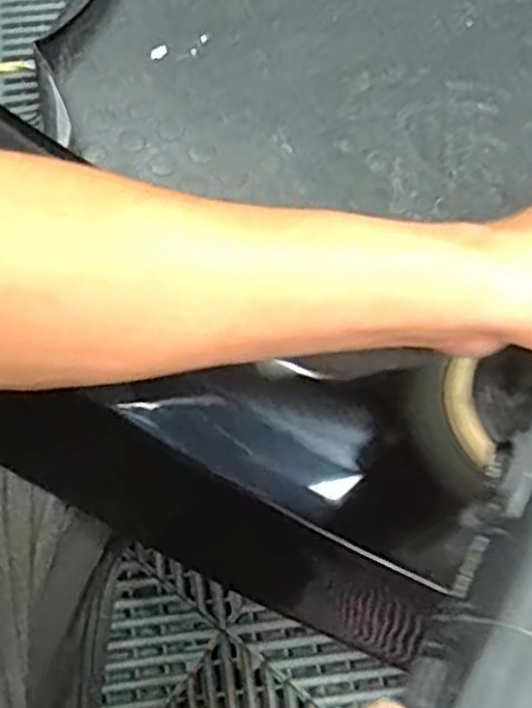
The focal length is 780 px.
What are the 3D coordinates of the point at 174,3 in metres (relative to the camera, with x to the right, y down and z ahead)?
(-0.086, -0.327, 0.727)

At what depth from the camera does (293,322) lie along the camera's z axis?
0.279 metres

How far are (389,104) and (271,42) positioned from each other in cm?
12.5

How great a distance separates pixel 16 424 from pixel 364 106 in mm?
429

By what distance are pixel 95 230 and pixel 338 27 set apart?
0.569 m

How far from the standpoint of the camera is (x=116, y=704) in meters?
0.508

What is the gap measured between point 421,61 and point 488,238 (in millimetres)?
483

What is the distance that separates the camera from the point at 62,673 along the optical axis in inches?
17.90

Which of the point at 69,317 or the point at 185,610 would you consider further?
the point at 185,610

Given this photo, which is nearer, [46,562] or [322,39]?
[46,562]

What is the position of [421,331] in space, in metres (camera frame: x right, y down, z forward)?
(0.058, -0.008, 0.296)

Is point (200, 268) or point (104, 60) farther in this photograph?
point (104, 60)

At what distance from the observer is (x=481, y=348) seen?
0.313 metres

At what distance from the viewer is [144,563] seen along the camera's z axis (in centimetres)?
54.6

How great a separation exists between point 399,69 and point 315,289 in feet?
1.670

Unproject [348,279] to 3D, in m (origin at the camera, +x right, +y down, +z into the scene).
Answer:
(0.029, -0.026, 0.277)

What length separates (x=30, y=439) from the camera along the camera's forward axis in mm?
721

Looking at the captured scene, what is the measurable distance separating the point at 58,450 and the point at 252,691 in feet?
1.020

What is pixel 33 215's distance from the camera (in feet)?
0.789

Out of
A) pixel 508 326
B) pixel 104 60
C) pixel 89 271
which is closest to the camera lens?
pixel 89 271

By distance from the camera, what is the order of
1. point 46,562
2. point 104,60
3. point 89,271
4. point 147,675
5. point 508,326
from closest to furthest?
point 89,271
point 508,326
point 46,562
point 147,675
point 104,60

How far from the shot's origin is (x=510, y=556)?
0.285 metres

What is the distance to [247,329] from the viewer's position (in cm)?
27.5
